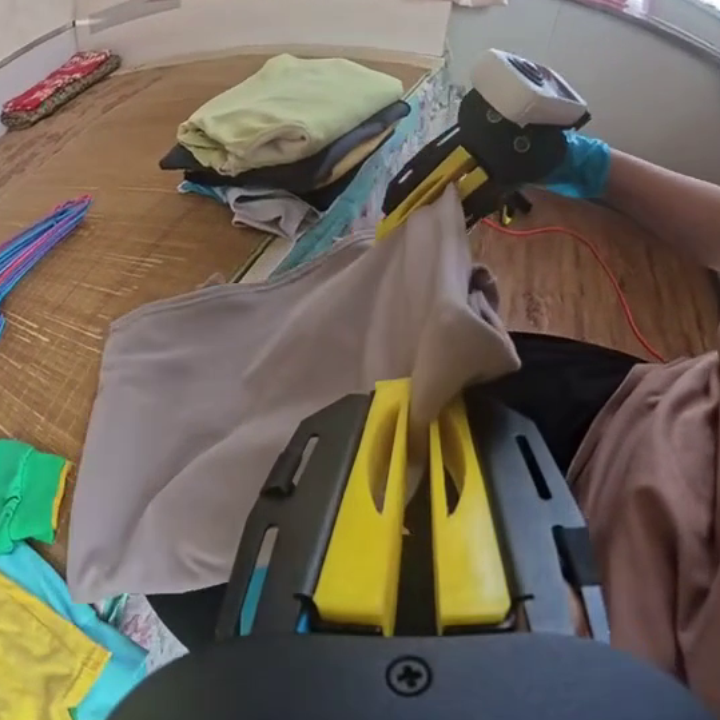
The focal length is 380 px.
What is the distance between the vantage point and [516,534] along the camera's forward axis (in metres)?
0.07

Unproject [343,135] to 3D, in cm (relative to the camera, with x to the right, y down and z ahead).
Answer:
(-3.5, -34.3, 53.0)

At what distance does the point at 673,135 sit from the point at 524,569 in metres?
2.00

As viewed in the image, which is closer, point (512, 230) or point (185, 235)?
point (185, 235)

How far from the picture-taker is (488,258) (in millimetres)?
1336

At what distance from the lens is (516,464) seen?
0.08 metres

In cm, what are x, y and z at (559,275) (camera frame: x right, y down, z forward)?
(75.0, -33.5, 129.8)

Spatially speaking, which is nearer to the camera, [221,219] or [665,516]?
[665,516]

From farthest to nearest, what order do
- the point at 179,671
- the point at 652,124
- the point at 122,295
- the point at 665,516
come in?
the point at 652,124, the point at 122,295, the point at 665,516, the point at 179,671

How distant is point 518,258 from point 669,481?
4.346 ft

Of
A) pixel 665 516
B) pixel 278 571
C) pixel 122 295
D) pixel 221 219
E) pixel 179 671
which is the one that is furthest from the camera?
pixel 221 219

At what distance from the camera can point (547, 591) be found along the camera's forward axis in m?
0.06

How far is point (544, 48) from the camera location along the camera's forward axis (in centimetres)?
109.4

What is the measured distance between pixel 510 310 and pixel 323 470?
1.24 meters

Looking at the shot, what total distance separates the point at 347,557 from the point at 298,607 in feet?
0.05

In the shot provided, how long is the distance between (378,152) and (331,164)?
289 mm

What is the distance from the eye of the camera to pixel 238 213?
1.837 feet

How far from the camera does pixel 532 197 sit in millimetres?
1569

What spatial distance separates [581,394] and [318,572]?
0.30 metres

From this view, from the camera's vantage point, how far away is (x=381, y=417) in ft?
0.34

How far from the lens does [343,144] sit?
526 millimetres

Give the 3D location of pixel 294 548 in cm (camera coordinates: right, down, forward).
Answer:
(-1.4, 3.7, 7.1)

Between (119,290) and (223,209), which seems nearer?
(119,290)
